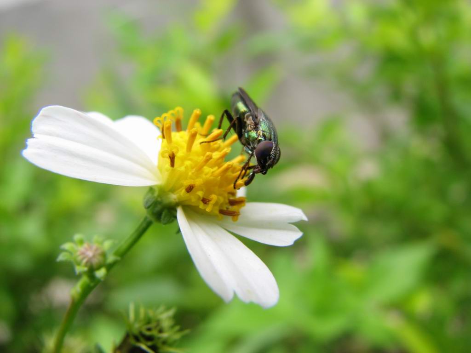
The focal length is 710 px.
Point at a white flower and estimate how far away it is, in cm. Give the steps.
Pixel: (180, 183)
Edge pixels: (43, 108), (277, 287)
Apparent size = sqrt((277 - 43)^2 + (287 - 108)^2) = 295 px
Actual size: about 2.5 cm
Depth = focal length * actual size / apparent size = 710 * 2.5 / 295 = 6.0 cm
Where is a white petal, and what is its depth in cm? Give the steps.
Pixel: (87, 149)
Edge pixels: (32, 128), (158, 174)
Apparent size = sqrt((158 - 32)^2 + (174 - 128)^2) = 134 px
Actual size: about 1.1 cm
Depth = focal length * actual size / apparent size = 710 * 1.1 / 134 = 5.8 cm
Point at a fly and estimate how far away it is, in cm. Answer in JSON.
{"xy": [252, 135], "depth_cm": 6.6}
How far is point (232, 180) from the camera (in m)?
0.064
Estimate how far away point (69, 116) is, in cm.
5.8
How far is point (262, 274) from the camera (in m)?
0.055
